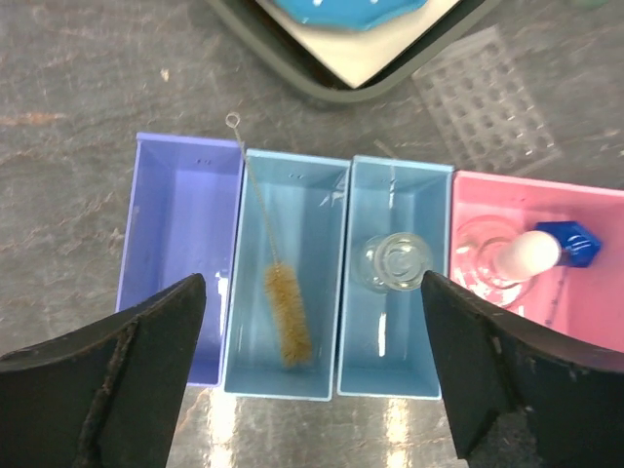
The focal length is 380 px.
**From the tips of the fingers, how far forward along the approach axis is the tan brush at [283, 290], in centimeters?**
Roughly 7.4 centimeters

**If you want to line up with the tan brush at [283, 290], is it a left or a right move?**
Left

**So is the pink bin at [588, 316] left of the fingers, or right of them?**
Right

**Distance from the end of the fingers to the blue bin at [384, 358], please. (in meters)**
Roughly 0.210 meters

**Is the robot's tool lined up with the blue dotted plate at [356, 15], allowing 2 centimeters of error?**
Nope

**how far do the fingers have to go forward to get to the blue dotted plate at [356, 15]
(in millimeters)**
Roughly 260 millimeters

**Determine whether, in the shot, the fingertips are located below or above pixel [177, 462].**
Above

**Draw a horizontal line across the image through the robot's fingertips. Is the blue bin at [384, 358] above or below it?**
Below

